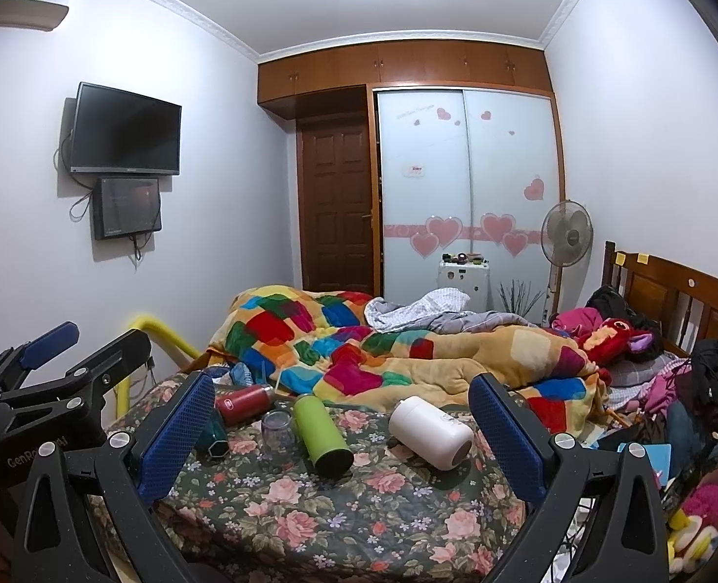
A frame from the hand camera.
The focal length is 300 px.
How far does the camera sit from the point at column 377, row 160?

The point at column 377, row 160 has a depth from the camera of 2.24 metres.

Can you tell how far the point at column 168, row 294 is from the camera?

The depth of the point at column 168, row 294 is 1.52 metres.

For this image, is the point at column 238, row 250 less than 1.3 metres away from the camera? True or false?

false

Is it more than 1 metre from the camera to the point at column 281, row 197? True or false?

true

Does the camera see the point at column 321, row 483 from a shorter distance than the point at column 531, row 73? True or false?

true

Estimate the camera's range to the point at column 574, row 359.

Relative to the camera, the point at column 574, row 359 sits at a depth of 0.73 metres.

